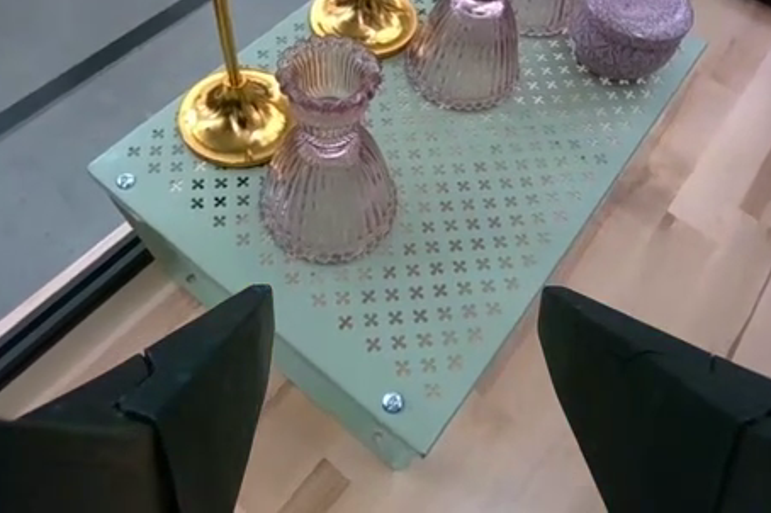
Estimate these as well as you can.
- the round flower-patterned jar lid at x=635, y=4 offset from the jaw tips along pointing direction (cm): 23.0
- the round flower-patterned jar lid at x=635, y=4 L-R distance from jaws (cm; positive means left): -14.3
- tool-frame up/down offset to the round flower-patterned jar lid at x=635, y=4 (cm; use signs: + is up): 6.1
